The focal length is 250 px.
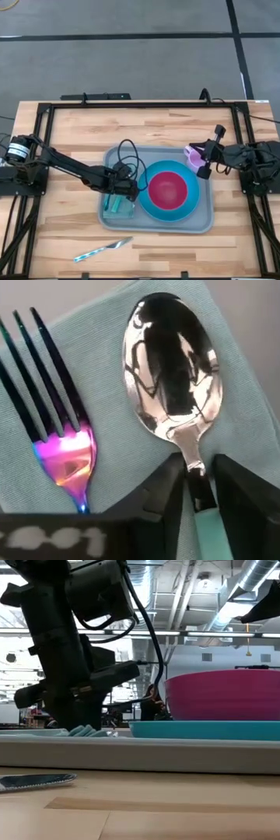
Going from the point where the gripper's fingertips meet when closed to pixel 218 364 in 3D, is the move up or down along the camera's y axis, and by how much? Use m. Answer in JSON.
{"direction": "up", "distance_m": 0.044}

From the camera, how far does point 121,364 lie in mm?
106

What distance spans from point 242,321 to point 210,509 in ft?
0.272

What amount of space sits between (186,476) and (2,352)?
0.297 feet

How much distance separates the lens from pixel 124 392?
10.5 centimetres

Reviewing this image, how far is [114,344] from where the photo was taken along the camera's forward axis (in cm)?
10.7

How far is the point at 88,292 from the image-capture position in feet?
0.374

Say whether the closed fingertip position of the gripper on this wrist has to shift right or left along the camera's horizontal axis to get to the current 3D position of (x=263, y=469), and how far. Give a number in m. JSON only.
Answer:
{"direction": "right", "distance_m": 0.027}

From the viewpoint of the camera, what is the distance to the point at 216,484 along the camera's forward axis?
0.094 m

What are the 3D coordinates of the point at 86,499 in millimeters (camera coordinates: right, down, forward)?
(-21, 33, 107)

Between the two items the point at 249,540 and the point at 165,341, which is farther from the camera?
the point at 165,341

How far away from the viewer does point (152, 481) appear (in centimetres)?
7.9

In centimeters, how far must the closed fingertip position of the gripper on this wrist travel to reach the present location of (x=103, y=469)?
4.1

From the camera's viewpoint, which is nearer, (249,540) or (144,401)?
(249,540)

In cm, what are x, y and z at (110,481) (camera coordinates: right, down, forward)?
(-1.2, 2.5, 10.7)

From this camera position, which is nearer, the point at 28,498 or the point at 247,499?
the point at 247,499

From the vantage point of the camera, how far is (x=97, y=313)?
0.110 metres

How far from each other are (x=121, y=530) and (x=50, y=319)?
0.103 metres

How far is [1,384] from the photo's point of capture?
112mm

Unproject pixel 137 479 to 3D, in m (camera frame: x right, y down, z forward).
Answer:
(0.000, 0.025, 0.106)

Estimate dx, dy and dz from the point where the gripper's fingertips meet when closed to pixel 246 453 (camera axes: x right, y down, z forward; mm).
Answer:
(19, -6, -4)

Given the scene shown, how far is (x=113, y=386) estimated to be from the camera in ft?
0.348

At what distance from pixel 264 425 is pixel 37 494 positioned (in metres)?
0.098

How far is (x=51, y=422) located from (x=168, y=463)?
50mm

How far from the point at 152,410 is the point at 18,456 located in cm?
5.8
